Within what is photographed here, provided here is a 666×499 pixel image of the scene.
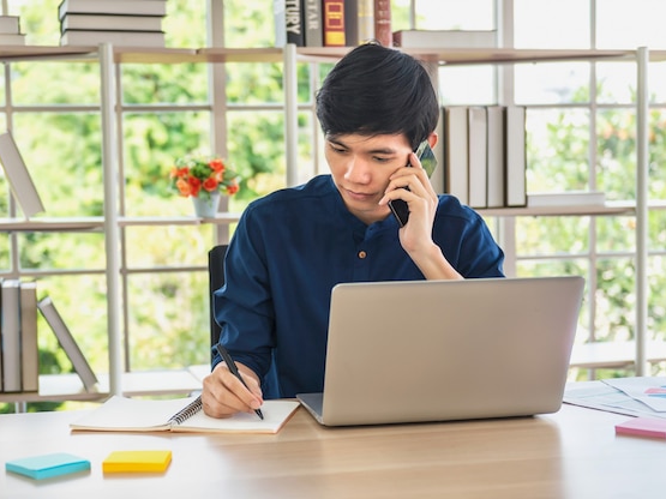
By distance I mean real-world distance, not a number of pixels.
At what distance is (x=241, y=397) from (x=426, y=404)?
28 cm

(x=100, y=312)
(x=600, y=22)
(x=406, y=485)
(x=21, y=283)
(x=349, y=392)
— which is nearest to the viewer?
(x=406, y=485)

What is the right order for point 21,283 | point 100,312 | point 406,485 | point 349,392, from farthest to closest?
point 100,312 → point 21,283 → point 349,392 → point 406,485

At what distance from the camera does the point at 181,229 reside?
17.6ft

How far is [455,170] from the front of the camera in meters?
3.16

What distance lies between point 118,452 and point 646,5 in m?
3.05

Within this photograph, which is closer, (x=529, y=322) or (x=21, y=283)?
(x=529, y=322)

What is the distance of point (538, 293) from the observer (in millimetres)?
1469

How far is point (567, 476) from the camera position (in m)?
1.28

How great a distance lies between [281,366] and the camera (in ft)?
6.75

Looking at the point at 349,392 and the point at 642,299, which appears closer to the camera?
the point at 349,392

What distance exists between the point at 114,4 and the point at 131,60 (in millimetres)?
252

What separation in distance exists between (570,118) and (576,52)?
0.66 metres

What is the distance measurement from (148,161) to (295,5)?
3222 mm

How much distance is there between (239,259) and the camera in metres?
2.02

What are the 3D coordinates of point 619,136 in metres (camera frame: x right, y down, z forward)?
(1.13, -0.45, 4.01)

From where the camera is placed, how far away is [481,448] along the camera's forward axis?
1409 mm

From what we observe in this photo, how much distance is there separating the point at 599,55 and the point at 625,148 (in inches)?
35.0

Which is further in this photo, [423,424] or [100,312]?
[100,312]

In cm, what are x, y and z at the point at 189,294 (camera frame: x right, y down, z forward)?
(-80, 25, 565)

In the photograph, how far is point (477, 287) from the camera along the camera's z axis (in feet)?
4.74

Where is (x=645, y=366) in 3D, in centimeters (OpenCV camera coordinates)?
(100, 38, 326)

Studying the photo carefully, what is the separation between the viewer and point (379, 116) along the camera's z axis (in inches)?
74.2
